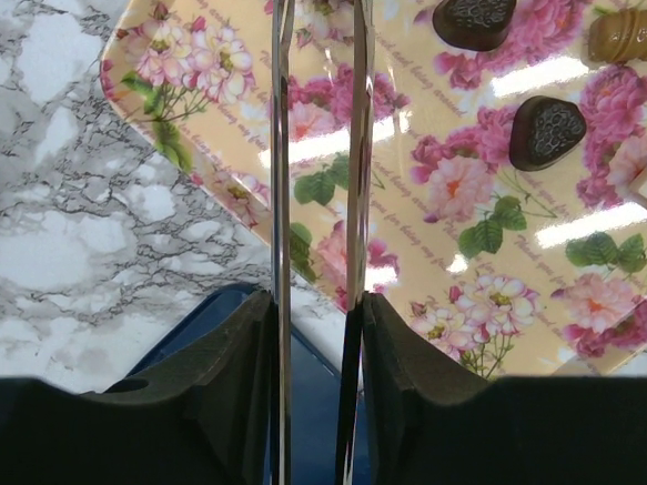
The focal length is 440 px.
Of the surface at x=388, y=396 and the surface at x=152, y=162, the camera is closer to the surface at x=388, y=396.
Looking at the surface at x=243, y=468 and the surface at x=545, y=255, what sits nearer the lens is the surface at x=243, y=468.
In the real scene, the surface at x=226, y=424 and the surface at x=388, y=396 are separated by 3.1 cm, point to point.
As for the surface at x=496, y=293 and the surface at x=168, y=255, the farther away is the surface at x=168, y=255.
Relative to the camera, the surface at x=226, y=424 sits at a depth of 8.1 cm.
